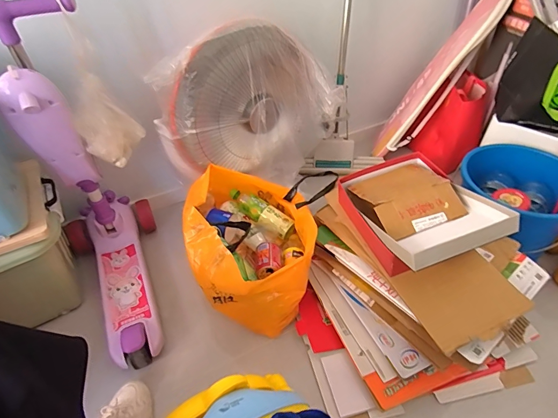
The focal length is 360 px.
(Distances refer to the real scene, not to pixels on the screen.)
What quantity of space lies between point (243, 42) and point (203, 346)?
0.73 meters

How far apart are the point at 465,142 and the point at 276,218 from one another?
74.4cm

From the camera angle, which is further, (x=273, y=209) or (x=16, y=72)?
(x=273, y=209)

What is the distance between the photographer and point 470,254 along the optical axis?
2.608 feet

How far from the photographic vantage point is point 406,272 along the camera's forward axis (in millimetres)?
779

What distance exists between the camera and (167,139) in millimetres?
923

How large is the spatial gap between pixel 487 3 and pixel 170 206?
3.862 ft

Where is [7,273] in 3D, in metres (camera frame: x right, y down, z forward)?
(-0.564, 0.134, 0.762)

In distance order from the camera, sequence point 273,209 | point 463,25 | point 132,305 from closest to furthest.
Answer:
point 132,305 < point 273,209 < point 463,25

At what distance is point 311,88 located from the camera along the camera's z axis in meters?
1.04

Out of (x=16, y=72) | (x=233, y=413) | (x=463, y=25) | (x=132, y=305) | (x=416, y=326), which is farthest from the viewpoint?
(x=463, y=25)

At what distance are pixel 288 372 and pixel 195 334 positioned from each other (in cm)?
24.5

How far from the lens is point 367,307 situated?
0.84 metres

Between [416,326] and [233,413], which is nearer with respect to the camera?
[233,413]

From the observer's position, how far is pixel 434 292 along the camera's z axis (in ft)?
2.44

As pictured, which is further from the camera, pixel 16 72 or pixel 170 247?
pixel 170 247

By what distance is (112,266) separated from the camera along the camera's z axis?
0.98 metres

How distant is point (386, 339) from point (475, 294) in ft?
0.70

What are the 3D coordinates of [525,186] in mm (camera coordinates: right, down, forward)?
(668, -62, 983)

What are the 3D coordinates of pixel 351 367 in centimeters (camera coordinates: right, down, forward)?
(15.9, 34.9, 80.1)

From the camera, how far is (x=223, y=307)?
2.864 feet

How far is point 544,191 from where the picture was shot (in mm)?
969

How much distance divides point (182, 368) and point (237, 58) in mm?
738
